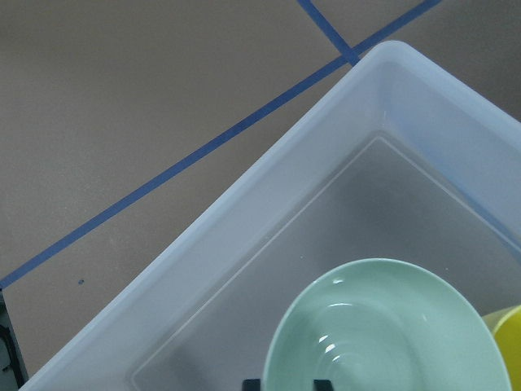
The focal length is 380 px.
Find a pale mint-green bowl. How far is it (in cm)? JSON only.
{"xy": [378, 325], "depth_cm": 22.7}
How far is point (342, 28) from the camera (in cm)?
35.6
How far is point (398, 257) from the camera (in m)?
0.291
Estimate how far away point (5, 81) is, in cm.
42.9
